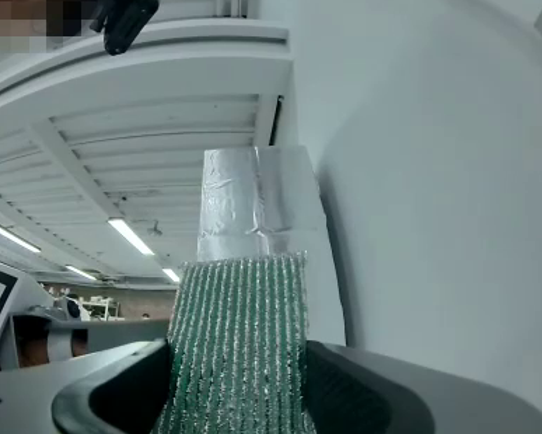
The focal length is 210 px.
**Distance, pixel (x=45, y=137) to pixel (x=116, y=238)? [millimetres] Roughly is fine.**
They're about 2259 mm apart.

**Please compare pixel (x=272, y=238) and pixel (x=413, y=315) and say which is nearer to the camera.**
The nearer one is pixel (x=413, y=315).

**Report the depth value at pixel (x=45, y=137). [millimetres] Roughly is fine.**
It's roughly 1109 mm from the lens.

